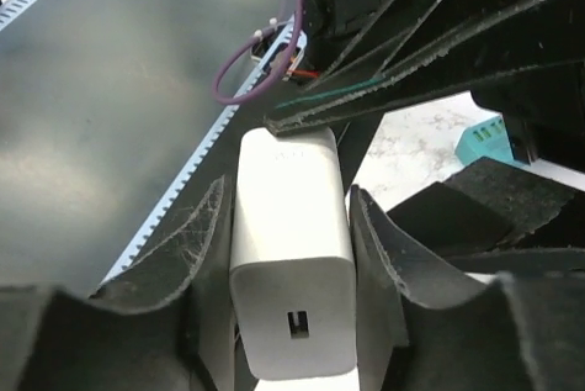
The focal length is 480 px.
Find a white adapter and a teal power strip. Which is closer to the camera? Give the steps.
White adapter: at (292, 260), depth: about 11.3 cm
Teal power strip: at (484, 138), depth: about 47.1 cm
Compare the depths: 11.3 < 47.1
Closer: white adapter
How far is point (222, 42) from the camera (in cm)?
60.2
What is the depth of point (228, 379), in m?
0.102
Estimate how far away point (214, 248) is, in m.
0.099
